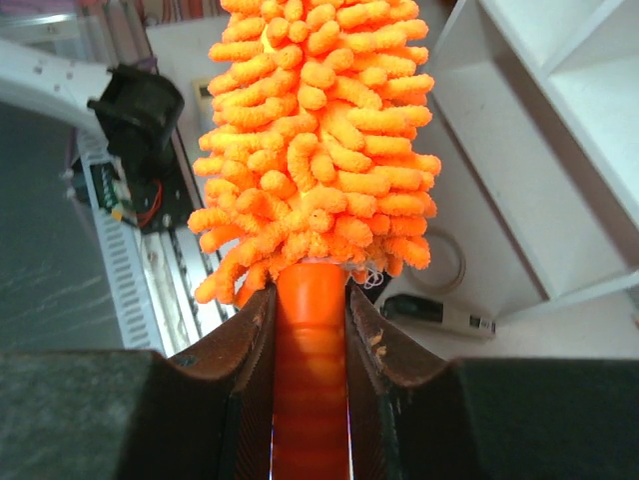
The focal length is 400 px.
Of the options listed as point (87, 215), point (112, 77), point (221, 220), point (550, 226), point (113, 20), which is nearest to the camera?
point (221, 220)

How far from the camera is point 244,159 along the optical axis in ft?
0.425

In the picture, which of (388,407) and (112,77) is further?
(112,77)

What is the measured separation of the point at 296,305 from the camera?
121mm

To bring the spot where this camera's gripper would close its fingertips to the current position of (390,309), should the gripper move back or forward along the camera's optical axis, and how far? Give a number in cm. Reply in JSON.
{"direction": "forward", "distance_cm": 30.9}

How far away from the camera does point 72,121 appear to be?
0.431 meters

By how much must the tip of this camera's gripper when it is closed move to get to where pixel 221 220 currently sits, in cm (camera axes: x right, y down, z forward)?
(-3.1, -2.5, -1.7)

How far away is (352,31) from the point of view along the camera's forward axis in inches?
5.73

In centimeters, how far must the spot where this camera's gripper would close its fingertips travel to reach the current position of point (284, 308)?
2.8

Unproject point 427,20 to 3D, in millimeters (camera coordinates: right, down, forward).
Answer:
(202, -412, 724)

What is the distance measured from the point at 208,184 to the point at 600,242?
474 millimetres

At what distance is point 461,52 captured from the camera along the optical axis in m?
0.491

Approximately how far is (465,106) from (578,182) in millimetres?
163

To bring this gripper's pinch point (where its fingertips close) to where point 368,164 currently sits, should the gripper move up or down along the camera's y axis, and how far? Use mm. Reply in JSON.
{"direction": "up", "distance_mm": 43}

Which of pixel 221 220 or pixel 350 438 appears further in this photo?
pixel 221 220

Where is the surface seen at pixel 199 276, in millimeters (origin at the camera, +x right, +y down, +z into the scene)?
(-147, 40, 486)

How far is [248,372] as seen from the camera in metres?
0.072

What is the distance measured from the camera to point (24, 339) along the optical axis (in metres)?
0.428

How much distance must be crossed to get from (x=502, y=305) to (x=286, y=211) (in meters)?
0.491

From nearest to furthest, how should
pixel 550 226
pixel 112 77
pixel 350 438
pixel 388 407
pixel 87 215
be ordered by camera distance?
pixel 388 407
pixel 350 438
pixel 112 77
pixel 550 226
pixel 87 215

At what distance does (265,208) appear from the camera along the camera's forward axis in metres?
0.126

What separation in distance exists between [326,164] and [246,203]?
2.9 centimetres

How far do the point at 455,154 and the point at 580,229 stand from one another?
0.227 meters

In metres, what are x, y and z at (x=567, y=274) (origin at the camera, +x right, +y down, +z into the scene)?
(0.270, 0.033, 0.424)

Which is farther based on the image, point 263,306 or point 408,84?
point 408,84

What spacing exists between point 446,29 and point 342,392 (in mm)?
467

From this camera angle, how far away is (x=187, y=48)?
62.0cm
